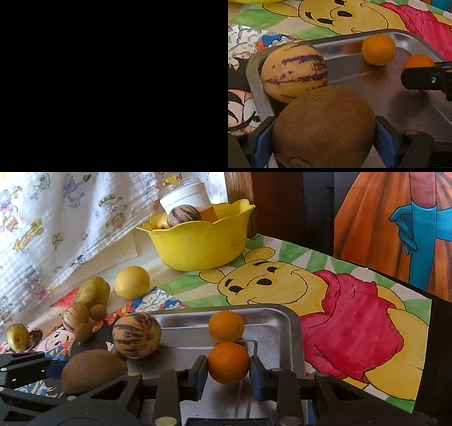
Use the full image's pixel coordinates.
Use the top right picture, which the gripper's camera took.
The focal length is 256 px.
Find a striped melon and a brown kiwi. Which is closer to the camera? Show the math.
Striped melon: pixel (293, 72), depth ≈ 18.1 cm
Brown kiwi: pixel (323, 132), depth ≈ 11.5 cm
Depths: 11.5 < 18.1
Answer: brown kiwi
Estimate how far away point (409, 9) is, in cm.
42.7
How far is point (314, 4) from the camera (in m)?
0.393
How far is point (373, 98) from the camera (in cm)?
22.5
